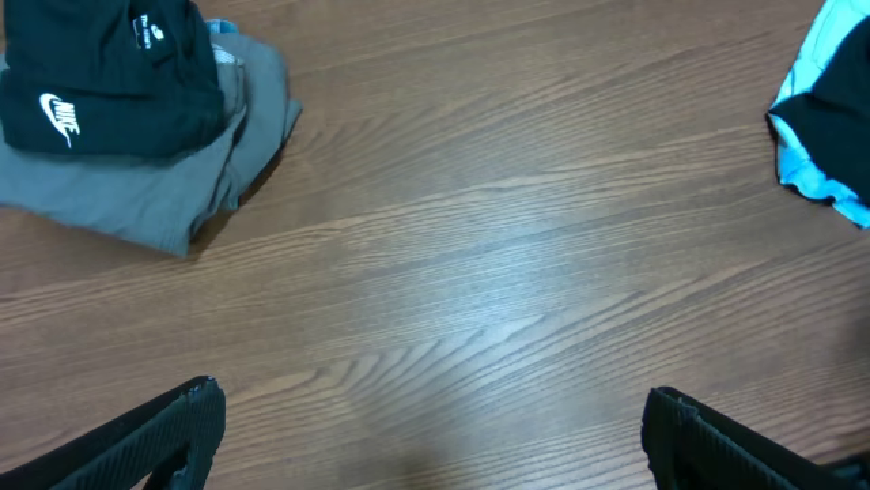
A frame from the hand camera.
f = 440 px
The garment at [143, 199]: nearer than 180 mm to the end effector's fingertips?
No
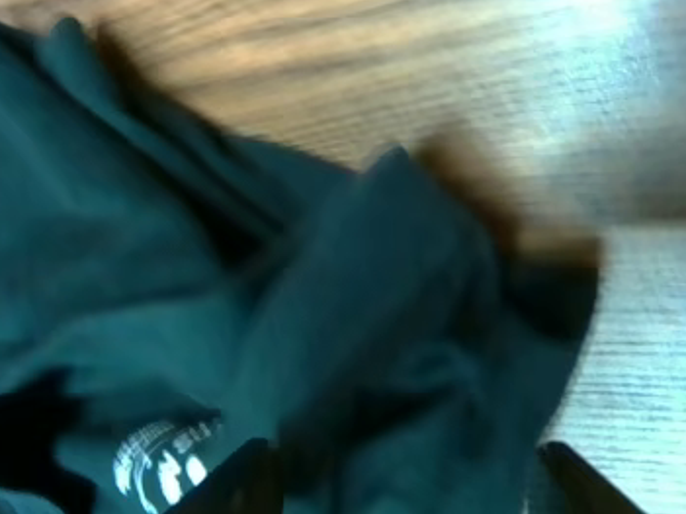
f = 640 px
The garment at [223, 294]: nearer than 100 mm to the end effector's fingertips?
Yes
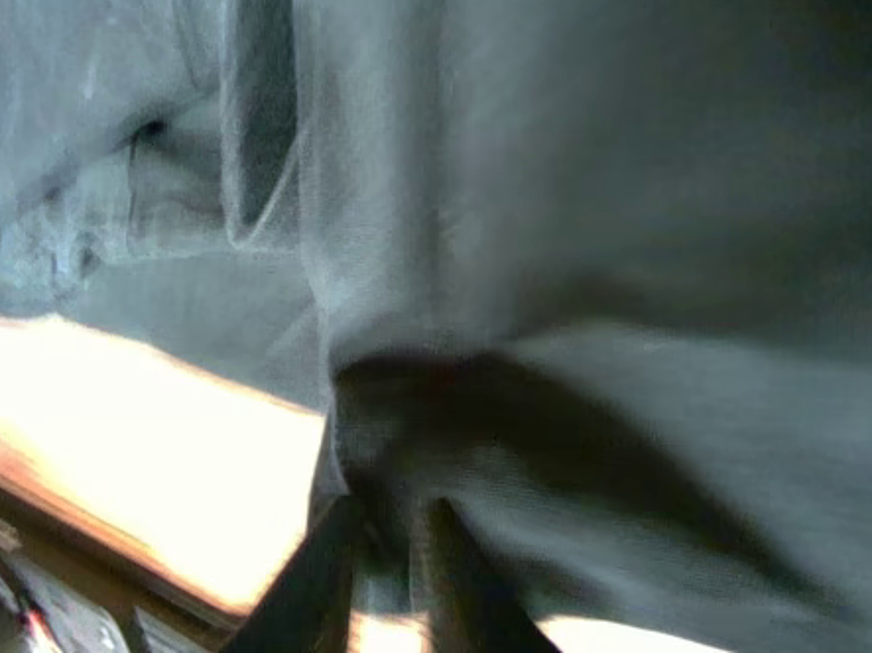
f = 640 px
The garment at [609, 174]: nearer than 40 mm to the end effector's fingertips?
No
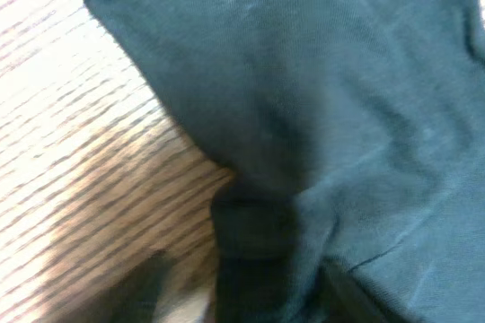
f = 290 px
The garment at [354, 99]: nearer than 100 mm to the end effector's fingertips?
Yes
